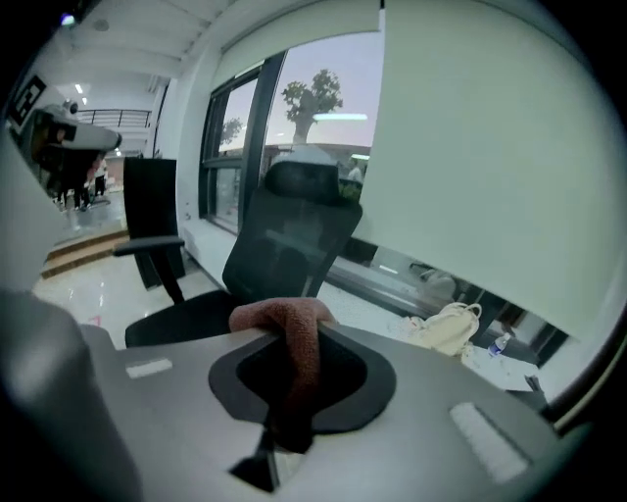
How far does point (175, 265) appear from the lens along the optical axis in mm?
1059

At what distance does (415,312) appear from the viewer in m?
0.676

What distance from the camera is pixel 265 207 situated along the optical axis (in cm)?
65.8

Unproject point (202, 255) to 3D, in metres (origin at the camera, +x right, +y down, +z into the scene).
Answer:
(-1.017, 0.079, 1.187)

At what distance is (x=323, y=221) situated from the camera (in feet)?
1.859

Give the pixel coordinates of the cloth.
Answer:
(294, 344)

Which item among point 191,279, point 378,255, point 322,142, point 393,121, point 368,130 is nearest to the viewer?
point 393,121

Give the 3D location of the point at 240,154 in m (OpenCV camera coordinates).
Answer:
(-0.586, -0.755, 1.027)

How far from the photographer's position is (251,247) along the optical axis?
24.90 inches

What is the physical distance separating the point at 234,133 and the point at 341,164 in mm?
1103

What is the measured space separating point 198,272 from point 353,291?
1.465 meters

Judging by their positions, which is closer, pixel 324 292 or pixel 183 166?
pixel 324 292

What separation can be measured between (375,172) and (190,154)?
1.859 m

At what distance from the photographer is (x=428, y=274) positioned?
83.7 cm

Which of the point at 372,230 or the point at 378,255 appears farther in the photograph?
the point at 378,255

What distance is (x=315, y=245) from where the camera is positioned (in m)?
0.558

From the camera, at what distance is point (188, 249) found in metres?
1.387

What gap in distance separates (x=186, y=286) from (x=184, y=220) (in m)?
0.820
